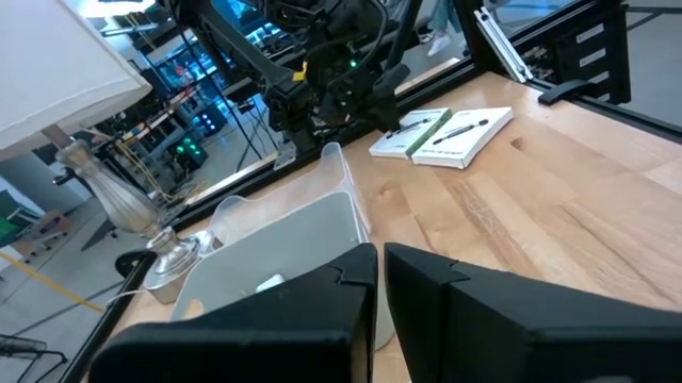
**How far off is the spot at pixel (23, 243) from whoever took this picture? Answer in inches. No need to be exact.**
It's about 174 in away.

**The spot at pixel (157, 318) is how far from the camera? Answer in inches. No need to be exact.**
19 in or so.

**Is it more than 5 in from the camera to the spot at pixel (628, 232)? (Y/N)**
Y.

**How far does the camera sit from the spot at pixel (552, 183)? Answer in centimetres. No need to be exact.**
Roughly 33 cm.

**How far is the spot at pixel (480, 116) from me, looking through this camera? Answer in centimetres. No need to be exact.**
I'd say 47 cm.

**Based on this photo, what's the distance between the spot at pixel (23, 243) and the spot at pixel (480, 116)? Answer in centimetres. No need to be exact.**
Around 589 cm, point to point.

